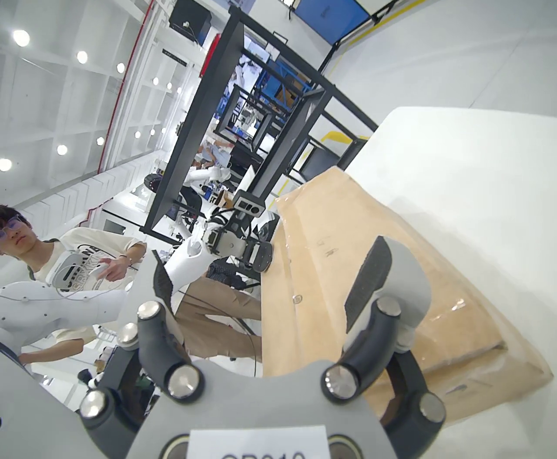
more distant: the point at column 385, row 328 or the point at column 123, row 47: the point at column 123, row 47
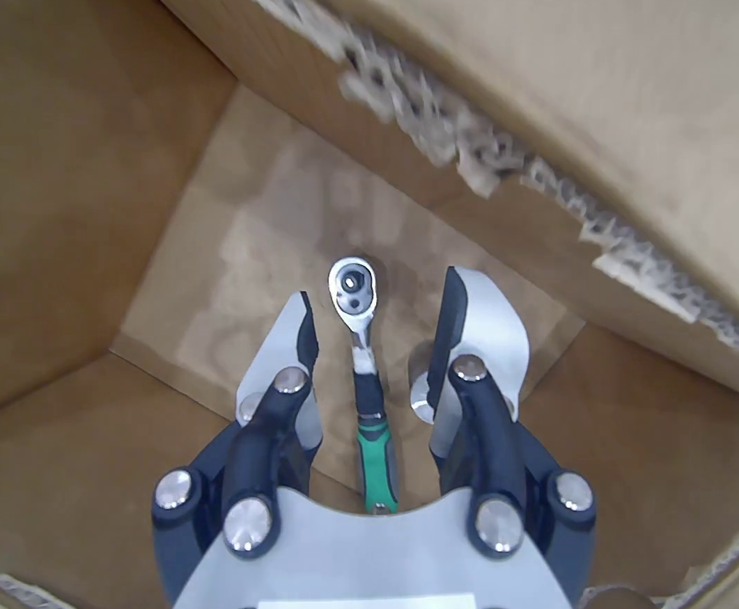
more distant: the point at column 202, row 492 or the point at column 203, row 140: the point at column 203, row 140
